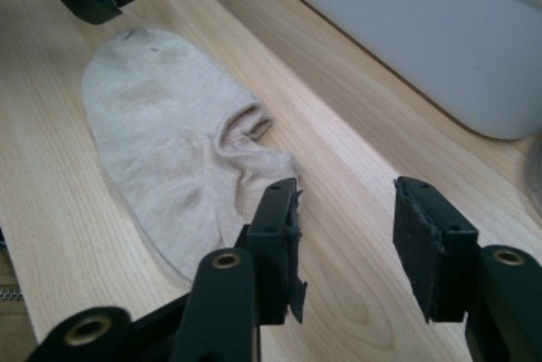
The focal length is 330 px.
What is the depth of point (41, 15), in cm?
24.1
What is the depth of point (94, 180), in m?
0.175
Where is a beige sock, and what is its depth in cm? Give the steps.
Location: (178, 121)
Opposite edges: (117, 188), (238, 84)
Size in pixels = √((238 - 117)² + (188 - 84)²) = 160 px
Actual size ≈ 8.9 cm
Depth = focal length × actual size / size in pixels = 330 × 8.9 / 160 = 18.4 cm
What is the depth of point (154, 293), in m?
0.147
